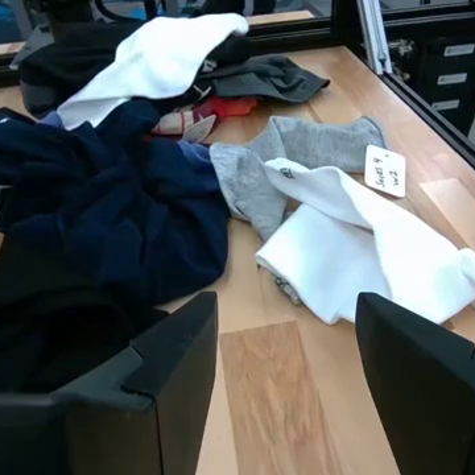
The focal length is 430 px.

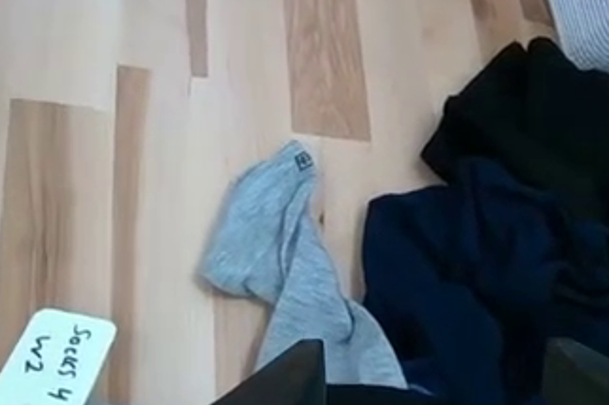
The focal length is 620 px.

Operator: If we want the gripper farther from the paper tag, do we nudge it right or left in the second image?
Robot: right
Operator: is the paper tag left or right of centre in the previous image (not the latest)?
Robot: right
